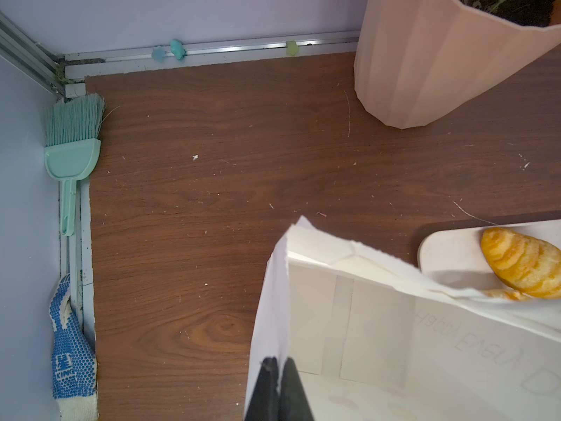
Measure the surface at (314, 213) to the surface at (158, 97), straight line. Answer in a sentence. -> The straight-line distance between the surface at (314, 213) and the surface at (158, 97) is 30.4 cm.
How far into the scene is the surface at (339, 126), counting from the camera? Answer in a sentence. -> The surface at (339, 126) is at a depth of 37.9 cm.
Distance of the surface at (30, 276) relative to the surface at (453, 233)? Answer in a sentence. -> The real-world distance between the surface at (453, 233) and the surface at (30, 276) is approximately 60.8 cm.
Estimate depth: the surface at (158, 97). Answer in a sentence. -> From the look of it, the surface at (158, 97) is 38.3 cm from the camera.
